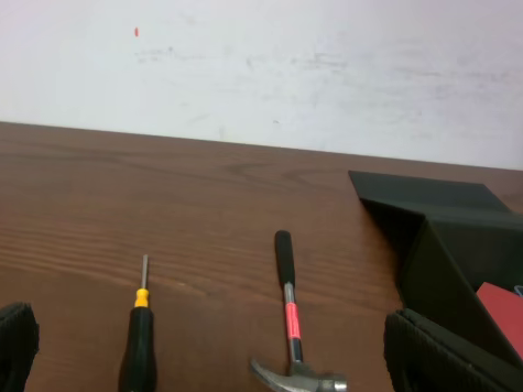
Say whether the arm needs to shift left or right to align with the screwdriver.

It's left for the screwdriver.

camera image wise should i go up or down to be aiming at the screwdriver

Down, as the camera sees it.

How far ahead of your fingertips is the screwdriver, counting only the way the gripper faces? No need to be exact.

Close to 4 inches.

